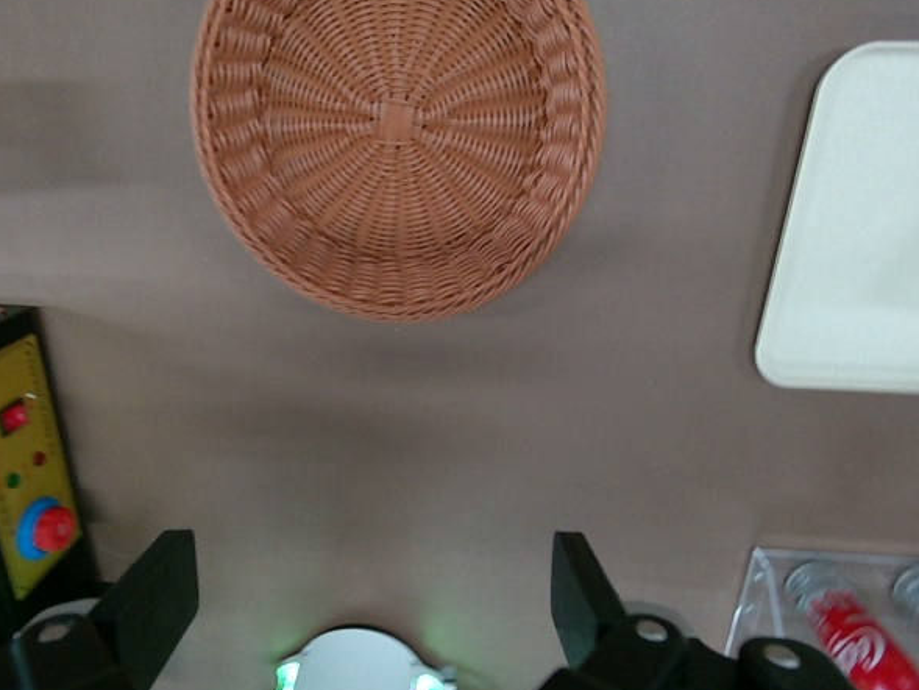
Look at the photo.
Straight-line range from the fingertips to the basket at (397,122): 381mm.
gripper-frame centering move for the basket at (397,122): Left: 7mm / up: 173mm.
